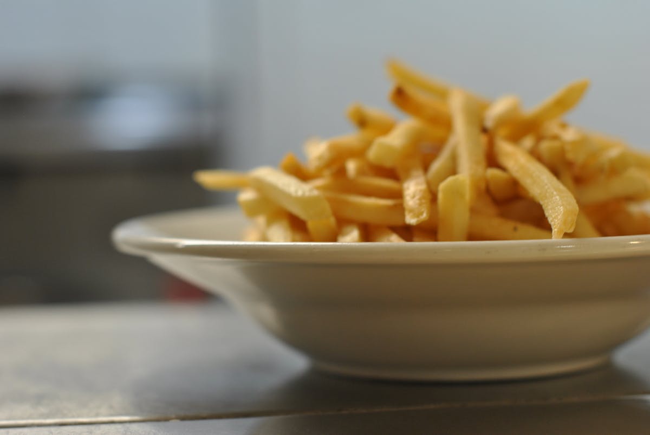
please estimate depth for the golden brown fry near [468, 140]
In cm, please. A rough figure will do. Spell it out. Forty-eight centimetres
Could you estimate how far the bowl foot base near [464, 372] is from the camera? In cm, please. A rough figure will do. Spell it out. Forty-seven centimetres
Estimate the distance between the camera and the spot at pixel [489, 329]. In cm, please. A rough figure will do. Spell it out. Forty-five centimetres
Quick one: depth of the spot at pixel [364, 342]? In cm, please. A rough figure will do. Spell it out. Forty-seven centimetres
